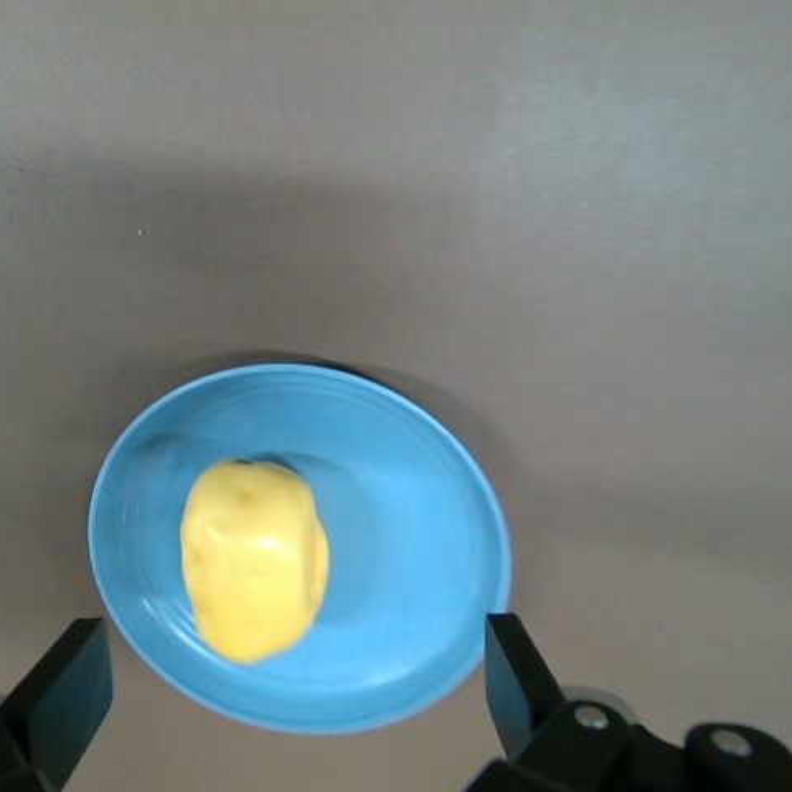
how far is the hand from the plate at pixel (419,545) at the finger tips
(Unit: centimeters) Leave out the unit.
15.4
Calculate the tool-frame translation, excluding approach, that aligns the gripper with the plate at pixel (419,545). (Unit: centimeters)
5.0 to the right, 2.8 down
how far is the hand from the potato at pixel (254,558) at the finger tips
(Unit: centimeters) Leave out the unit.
10.5
